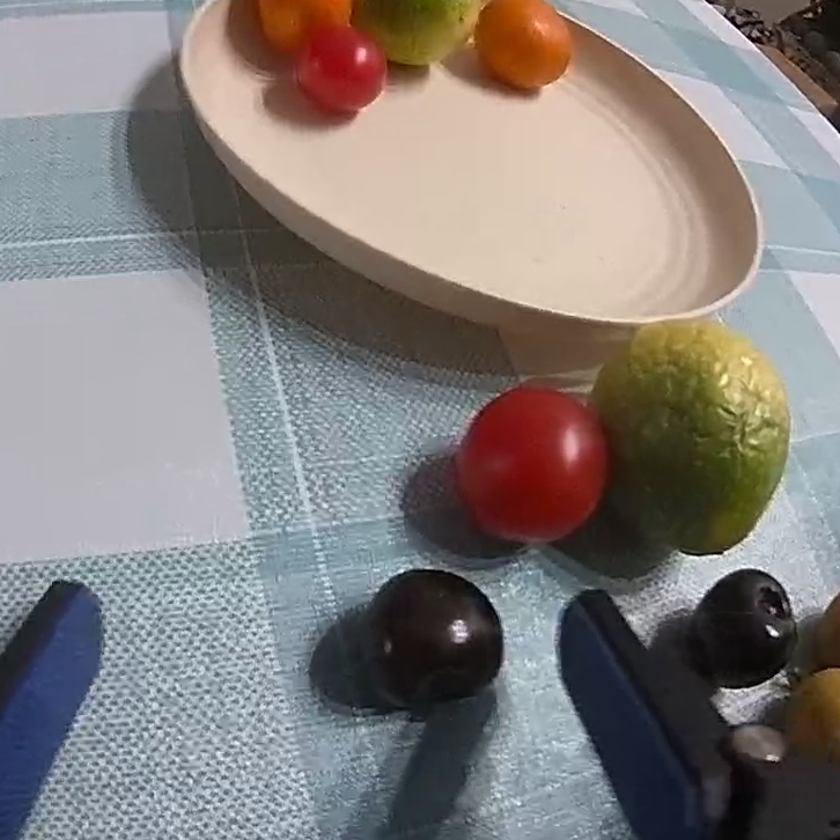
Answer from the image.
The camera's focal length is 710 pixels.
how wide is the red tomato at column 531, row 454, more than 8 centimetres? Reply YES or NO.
NO
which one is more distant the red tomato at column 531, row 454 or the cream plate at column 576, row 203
the cream plate
